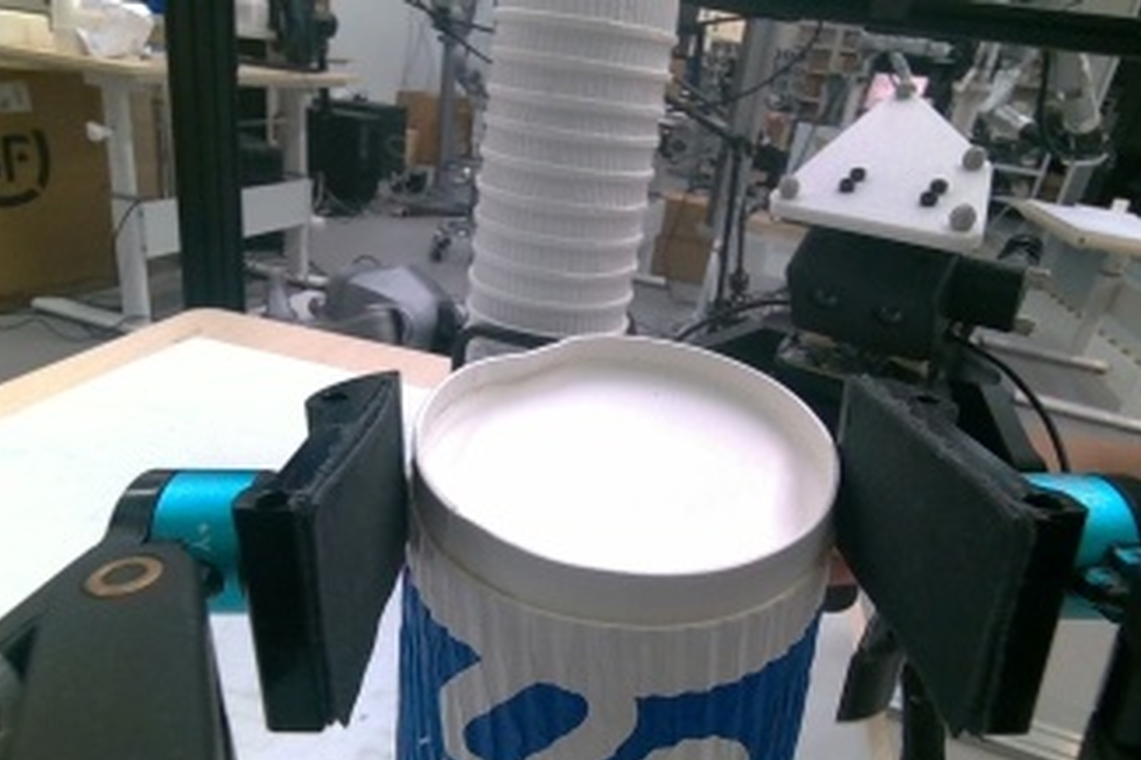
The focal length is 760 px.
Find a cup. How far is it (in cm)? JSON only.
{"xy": [617, 698], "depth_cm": 8.1}
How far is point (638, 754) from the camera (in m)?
0.08
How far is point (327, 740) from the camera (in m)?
0.28
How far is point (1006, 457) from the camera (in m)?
0.19
